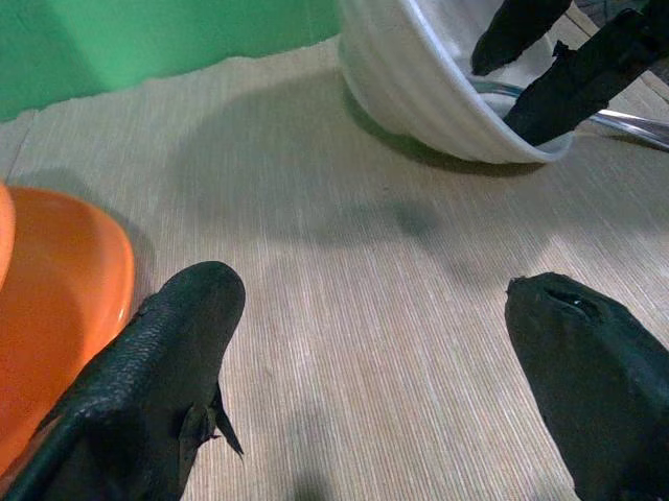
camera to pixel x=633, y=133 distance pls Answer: 8.5 inches
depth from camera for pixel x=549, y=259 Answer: 7.2 inches
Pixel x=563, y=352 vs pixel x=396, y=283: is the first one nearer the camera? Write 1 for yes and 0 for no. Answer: 1
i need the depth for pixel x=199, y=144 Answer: 10.3 inches
